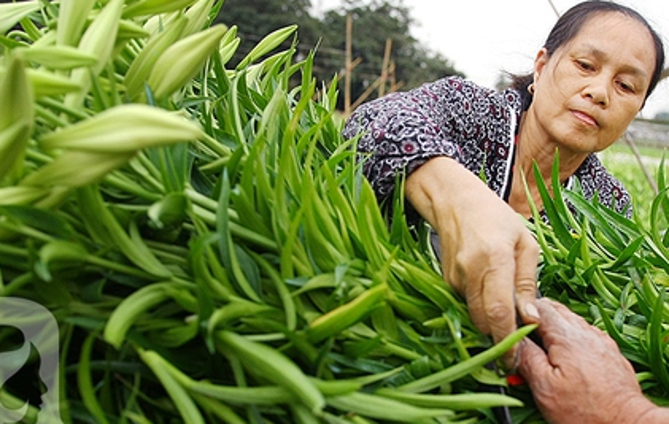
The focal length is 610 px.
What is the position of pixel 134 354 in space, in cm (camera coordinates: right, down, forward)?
(-15, 11, 47)

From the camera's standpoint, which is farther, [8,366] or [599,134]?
[599,134]

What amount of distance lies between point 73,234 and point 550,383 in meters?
0.41

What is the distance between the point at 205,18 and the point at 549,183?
33.6 inches

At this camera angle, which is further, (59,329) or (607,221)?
(607,221)

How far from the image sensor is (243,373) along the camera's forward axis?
46cm

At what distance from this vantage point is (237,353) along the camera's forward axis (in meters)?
0.44

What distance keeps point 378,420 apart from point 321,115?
0.36 meters

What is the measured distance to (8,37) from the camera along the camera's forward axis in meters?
0.57

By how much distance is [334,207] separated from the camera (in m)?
0.58

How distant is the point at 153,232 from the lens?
0.49 meters

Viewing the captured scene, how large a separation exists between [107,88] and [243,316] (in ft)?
0.71

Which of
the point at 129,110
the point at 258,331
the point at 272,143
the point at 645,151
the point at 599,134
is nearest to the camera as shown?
the point at 129,110

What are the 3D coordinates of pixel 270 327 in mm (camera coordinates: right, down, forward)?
(-47, 86, 464)

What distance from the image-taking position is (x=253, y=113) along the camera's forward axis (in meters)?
0.70

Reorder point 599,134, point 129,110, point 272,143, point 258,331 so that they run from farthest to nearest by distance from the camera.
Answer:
point 599,134 > point 272,143 > point 258,331 > point 129,110

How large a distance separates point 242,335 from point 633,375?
0.37m

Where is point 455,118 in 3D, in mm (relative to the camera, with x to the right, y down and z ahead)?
(222, -172, 1104)

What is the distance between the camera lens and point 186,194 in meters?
0.46

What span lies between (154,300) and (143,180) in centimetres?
10

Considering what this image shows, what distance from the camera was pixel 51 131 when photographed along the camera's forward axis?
0.46m

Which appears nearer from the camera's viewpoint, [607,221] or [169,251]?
[169,251]

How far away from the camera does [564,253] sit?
2.36ft
